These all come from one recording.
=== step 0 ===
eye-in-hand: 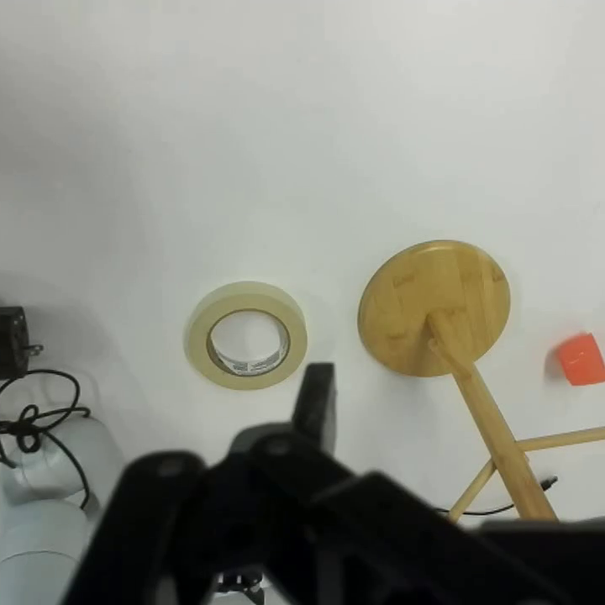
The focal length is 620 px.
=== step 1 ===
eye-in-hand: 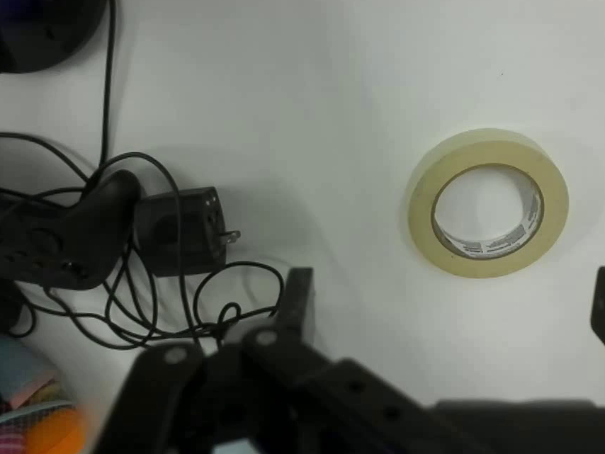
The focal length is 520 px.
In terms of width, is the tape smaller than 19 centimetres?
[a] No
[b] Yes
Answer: b
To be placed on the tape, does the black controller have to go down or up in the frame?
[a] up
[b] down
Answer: a
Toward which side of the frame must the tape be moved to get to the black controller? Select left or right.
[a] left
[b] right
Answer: a
